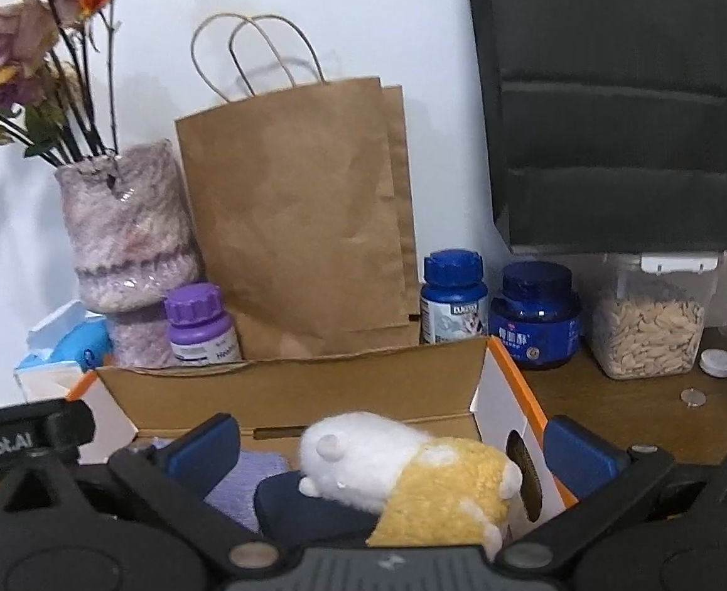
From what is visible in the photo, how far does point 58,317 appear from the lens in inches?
16.52

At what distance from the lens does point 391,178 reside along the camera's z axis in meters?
0.379

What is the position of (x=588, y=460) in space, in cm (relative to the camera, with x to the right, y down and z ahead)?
(5.4, 4.0, 9.8)

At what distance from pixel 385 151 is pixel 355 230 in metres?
0.071

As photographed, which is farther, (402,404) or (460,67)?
(460,67)

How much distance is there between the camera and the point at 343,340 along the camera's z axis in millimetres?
410

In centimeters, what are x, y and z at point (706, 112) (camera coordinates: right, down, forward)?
(25.6, -14.2, 26.3)

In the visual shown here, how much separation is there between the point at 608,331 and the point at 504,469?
21.7cm

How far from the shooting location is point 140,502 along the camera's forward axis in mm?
69

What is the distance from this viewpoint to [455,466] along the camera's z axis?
0.204 meters

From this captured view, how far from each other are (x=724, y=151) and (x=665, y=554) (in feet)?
1.166

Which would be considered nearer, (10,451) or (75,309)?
(10,451)

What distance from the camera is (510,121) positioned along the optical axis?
29.9cm

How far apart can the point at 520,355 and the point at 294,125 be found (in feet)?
0.905

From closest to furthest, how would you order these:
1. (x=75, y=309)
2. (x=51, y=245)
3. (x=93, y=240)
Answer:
(x=93, y=240)
(x=75, y=309)
(x=51, y=245)

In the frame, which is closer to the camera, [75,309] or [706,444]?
[706,444]

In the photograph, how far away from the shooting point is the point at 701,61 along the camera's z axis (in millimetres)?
249

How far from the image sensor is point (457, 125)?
1.344ft

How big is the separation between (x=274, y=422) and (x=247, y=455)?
0.049 metres

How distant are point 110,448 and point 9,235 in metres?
0.445

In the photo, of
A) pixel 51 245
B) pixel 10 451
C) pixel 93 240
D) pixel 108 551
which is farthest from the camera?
pixel 51 245

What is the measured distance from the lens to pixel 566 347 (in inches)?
15.23

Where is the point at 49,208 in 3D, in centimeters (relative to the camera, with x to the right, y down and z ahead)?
(-42.2, -11.8, 51.4)
